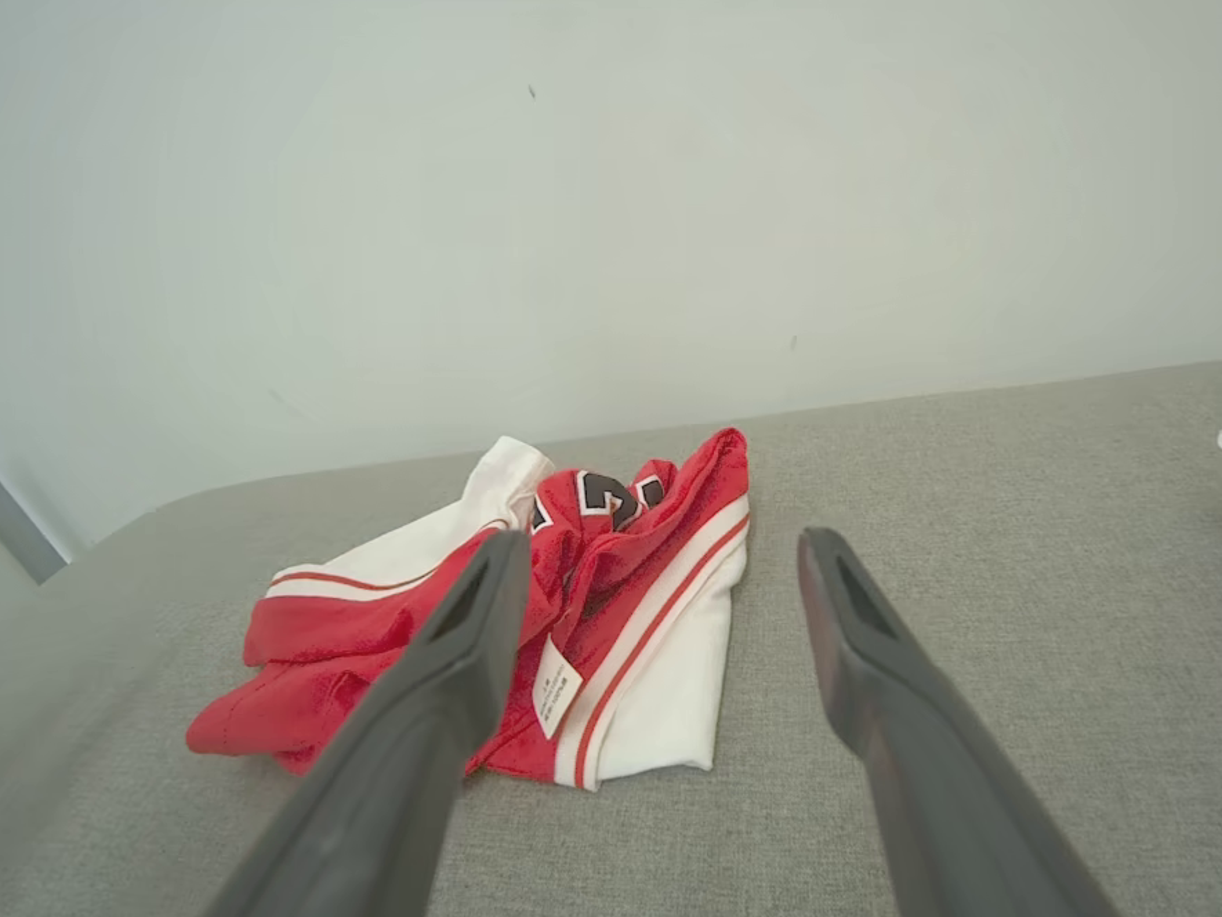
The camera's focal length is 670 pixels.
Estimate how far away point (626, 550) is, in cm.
26.7
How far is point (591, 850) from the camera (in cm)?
22.0
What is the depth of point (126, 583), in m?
0.46
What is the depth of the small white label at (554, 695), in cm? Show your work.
Actual size ~ 2.8 cm
Edges: (544, 735), (564, 658)
Size in the image = sqrt((564 - 544)**2 + (735 - 658)**2) = 80 px
Distance from the camera = focal length * actual size / size in the image = 670 * 2.8 / 80 = 23.4 cm
